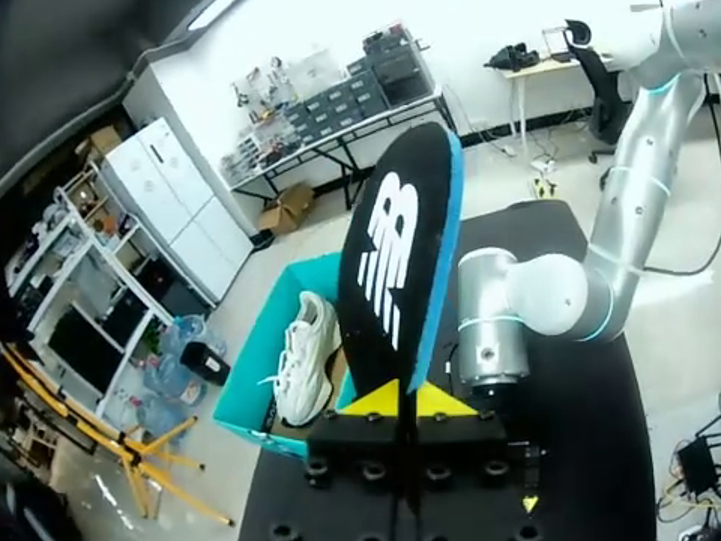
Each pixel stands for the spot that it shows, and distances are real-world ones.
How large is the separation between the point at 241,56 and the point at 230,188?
5.289 ft

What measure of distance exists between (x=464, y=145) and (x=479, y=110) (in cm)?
43.0

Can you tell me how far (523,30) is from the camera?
1910mm

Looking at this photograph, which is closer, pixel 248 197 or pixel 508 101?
pixel 508 101

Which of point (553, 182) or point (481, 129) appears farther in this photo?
point (481, 129)

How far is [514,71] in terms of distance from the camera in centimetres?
187.6

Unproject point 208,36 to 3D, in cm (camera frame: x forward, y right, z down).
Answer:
(275.9, -200.2, -281.0)

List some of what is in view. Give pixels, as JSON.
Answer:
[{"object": "insole", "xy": [400, 254]}]

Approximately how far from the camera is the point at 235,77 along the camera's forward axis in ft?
10.189

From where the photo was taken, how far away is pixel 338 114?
2.666m

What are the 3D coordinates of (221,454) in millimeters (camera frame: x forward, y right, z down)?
(1620, -920, 1143)

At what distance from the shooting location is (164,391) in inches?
73.64

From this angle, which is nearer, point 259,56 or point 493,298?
point 493,298

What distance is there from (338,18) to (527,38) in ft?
5.862

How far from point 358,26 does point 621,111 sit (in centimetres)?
240.3

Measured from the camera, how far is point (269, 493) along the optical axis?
19.57 inches

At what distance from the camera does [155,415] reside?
5.695 feet

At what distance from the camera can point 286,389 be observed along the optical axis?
0.569 metres
